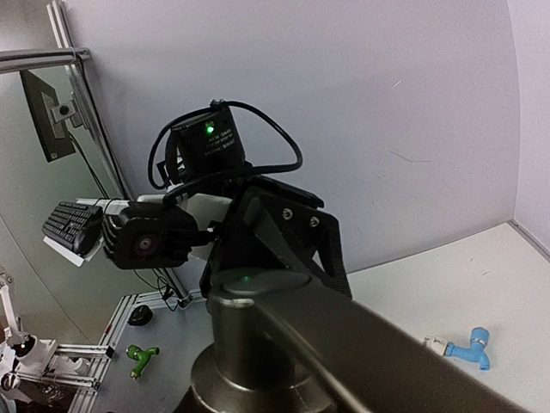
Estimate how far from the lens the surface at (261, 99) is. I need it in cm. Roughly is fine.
roughly 60 cm
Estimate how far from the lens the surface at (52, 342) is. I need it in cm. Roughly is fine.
roughly 74 cm
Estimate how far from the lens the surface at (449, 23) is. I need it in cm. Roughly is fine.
roughly 50 cm
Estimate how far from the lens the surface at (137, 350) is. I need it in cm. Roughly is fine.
roughly 66 cm
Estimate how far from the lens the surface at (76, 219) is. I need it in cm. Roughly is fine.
roughly 70 cm
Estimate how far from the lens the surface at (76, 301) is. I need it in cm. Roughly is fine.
roughly 147 cm
